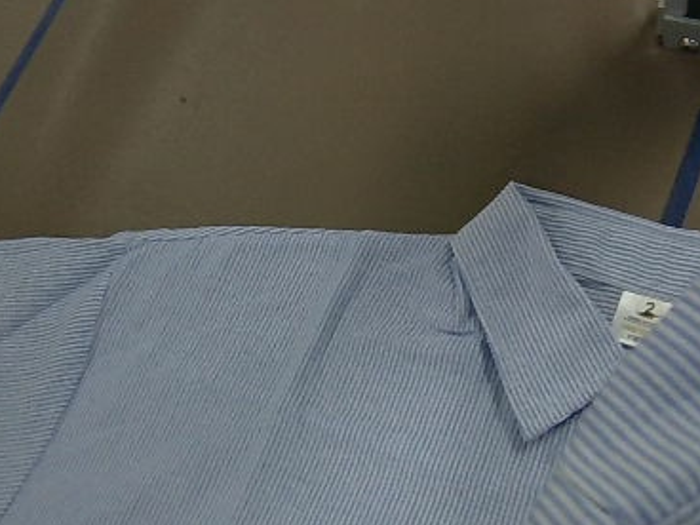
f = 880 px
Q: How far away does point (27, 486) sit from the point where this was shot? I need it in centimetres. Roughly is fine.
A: 43
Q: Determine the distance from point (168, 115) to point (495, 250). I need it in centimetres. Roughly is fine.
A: 21
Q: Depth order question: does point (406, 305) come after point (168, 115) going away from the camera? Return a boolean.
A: false
